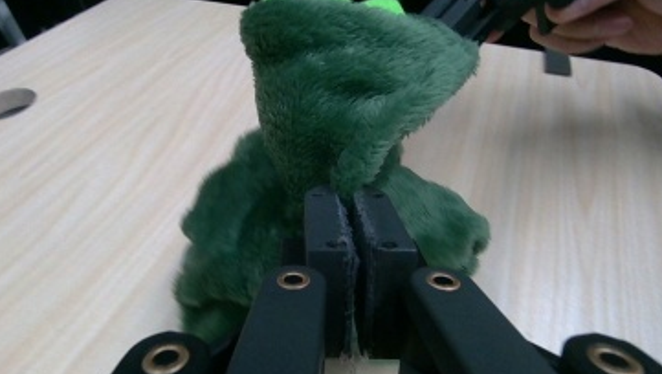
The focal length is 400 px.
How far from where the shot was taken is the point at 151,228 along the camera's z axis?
0.771 ft

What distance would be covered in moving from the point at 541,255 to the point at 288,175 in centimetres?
16.4

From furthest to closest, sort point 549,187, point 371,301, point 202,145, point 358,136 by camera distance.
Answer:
1. point 202,145
2. point 549,187
3. point 358,136
4. point 371,301

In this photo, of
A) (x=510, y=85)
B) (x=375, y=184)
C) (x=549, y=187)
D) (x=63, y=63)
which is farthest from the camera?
(x=63, y=63)

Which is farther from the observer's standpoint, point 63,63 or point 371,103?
point 63,63

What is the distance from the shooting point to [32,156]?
279 mm

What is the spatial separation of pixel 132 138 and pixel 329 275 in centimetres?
26.8

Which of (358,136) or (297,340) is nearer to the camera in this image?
(297,340)

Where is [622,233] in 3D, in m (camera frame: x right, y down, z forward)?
(0.169, 0.027, 0.239)

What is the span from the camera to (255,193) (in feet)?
0.540

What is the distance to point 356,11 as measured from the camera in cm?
10.7

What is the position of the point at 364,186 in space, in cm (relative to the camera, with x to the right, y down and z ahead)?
(1.0, 0.0, 11.9)

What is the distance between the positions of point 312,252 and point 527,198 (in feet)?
0.715

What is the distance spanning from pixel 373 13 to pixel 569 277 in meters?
0.184

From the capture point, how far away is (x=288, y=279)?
2.88 inches

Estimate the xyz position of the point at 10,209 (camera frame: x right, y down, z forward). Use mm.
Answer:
(-207, 15, 243)

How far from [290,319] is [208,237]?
11.0 centimetres

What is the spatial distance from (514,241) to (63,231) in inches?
10.55

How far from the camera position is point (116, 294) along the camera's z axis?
0.668 feet

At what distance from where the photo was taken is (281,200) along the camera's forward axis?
0.161 meters

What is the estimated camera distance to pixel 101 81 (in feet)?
1.151

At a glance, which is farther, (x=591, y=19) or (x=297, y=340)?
(x=591, y=19)

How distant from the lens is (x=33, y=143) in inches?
11.39
